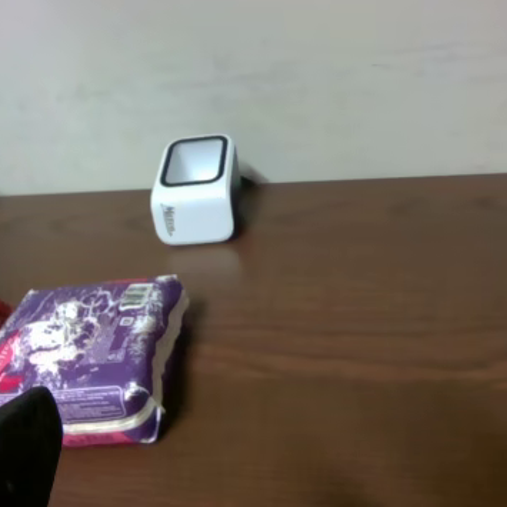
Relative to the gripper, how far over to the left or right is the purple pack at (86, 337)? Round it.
Roughly 13 centimetres to the left for the purple pack at (86, 337).
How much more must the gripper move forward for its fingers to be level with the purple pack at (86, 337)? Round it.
About 18 centimetres, forward only.
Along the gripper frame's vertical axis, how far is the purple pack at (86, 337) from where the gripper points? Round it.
For the arm to point straight at the purple pack at (86, 337), its up/down shift in the end effector's frame is 11 centimetres down.
